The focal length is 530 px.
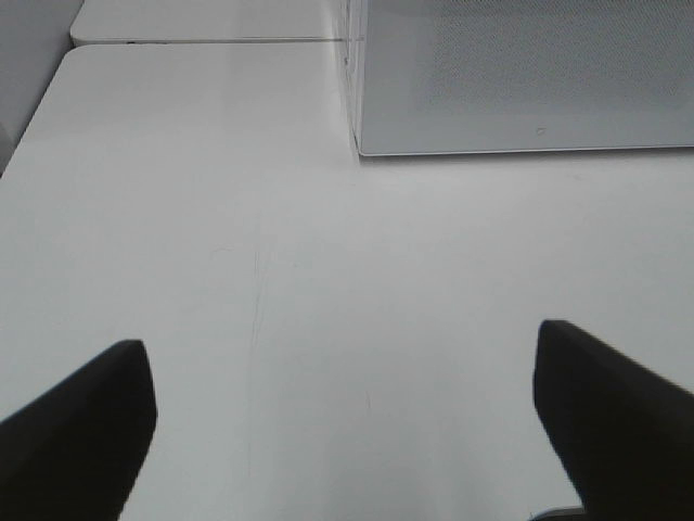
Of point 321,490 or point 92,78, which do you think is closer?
point 321,490

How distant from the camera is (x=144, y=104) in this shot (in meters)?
0.601

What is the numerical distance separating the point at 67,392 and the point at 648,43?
19.74 inches

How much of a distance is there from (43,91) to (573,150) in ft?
1.932

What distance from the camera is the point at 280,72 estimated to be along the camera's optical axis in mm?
651

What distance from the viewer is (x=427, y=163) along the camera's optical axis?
1.770ft

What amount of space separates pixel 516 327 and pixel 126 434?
1.165ft

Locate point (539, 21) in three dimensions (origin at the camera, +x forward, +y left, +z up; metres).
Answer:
(0.427, -0.154, 0.171)

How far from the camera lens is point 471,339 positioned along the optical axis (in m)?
0.407

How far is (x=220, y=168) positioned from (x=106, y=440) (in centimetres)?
45.3

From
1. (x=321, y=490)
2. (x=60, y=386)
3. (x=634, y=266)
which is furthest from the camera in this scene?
(x=634, y=266)

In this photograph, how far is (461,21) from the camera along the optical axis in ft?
1.388

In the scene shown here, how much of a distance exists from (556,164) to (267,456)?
390mm

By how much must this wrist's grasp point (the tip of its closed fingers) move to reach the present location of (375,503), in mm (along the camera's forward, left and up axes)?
(207, -19, -130)

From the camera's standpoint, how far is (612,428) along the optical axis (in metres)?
0.092

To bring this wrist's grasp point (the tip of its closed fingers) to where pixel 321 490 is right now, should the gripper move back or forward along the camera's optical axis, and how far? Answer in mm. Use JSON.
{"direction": "forward", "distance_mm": 212}

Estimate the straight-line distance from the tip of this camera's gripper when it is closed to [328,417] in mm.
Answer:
260

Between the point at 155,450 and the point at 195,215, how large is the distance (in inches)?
8.34

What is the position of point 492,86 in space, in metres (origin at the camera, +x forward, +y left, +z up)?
(0.467, -0.128, 0.131)

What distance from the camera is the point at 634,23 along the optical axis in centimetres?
43.4

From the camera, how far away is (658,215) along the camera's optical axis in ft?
1.620

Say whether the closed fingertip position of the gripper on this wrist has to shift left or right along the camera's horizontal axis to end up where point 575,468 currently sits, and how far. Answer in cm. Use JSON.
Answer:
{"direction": "right", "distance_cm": 4.5}

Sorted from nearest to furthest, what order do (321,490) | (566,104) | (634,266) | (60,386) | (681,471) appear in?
(681,471) < (60,386) < (321,490) < (634,266) < (566,104)

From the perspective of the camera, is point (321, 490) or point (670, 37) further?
point (670, 37)

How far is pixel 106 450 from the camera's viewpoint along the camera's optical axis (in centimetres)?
9.9

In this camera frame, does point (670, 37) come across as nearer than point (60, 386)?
No

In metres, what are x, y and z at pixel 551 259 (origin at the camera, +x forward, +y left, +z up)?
(0.458, -0.176, -0.020)
